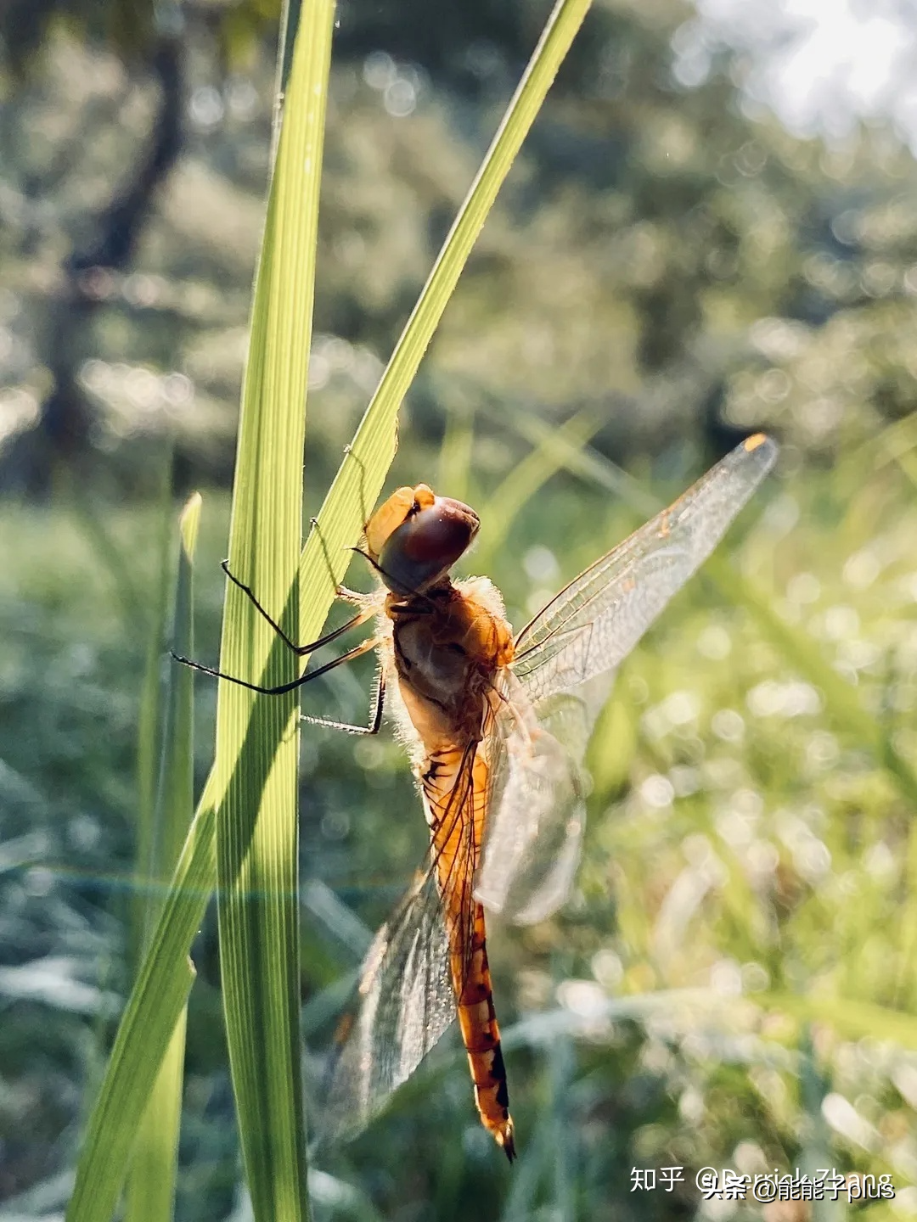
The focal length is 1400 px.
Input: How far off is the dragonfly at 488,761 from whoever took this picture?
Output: 4.0 inches
